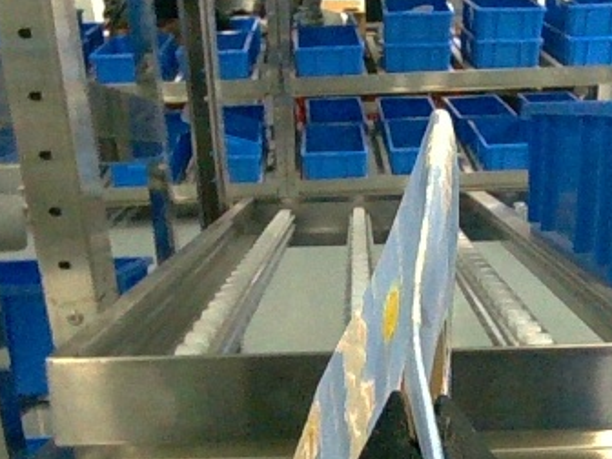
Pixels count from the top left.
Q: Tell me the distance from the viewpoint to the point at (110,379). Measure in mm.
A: around 544 millimetres
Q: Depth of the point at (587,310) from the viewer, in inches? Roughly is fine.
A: around 28 inches
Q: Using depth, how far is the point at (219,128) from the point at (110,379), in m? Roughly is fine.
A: around 0.71 metres
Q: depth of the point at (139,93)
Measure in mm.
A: around 1187 millimetres
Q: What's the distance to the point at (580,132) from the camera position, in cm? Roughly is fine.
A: around 75 centimetres
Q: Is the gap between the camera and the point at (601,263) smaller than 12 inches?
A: no
